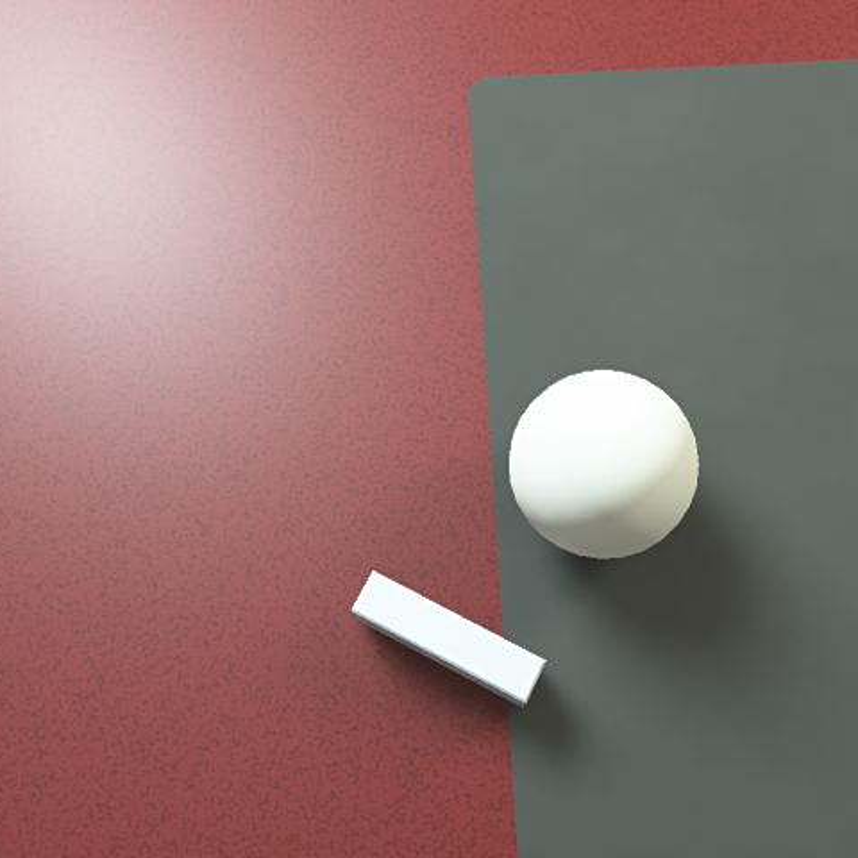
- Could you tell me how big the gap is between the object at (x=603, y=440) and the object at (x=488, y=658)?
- around 0.03 m
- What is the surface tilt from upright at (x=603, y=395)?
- around 62 deg
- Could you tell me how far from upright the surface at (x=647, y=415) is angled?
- around 65 deg
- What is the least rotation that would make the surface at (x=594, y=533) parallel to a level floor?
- around 63 deg
